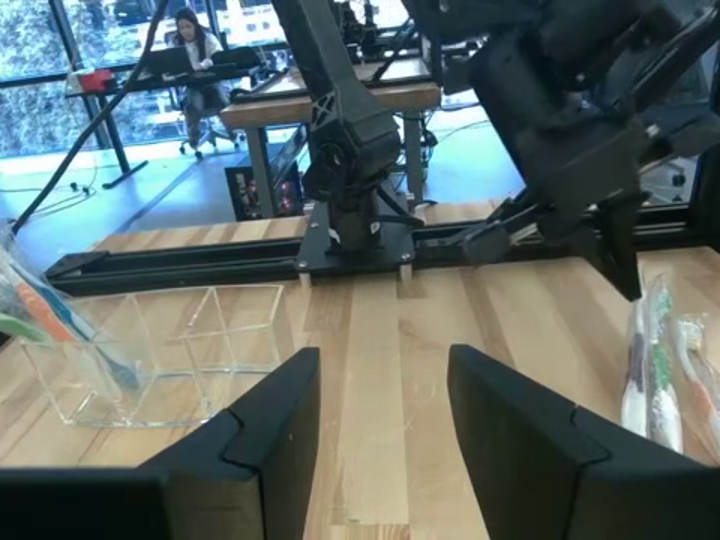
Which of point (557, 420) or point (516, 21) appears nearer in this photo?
point (557, 420)

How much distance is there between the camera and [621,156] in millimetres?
285

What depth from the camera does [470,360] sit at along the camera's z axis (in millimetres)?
96

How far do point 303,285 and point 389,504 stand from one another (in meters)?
0.276

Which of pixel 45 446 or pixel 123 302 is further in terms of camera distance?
pixel 123 302

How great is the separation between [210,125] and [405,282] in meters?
4.028

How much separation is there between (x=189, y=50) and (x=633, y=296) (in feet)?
13.614

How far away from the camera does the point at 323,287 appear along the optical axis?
51.3cm

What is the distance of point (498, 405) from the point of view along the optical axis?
0.080 metres

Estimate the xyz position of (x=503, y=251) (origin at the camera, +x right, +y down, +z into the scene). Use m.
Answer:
(0.104, -0.014, 0.356)

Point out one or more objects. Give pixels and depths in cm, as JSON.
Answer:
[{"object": "toothbrushes", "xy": [666, 374], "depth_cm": 34.3}]

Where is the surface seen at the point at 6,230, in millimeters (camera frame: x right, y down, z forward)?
(-227, -26, 303)

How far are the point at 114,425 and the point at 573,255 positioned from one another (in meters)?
0.458

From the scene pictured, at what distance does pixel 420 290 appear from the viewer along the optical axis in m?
0.489

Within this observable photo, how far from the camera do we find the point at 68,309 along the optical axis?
0.329 metres

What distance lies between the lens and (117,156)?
4291 millimetres

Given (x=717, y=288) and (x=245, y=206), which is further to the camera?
(x=245, y=206)

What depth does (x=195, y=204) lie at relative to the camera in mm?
3240
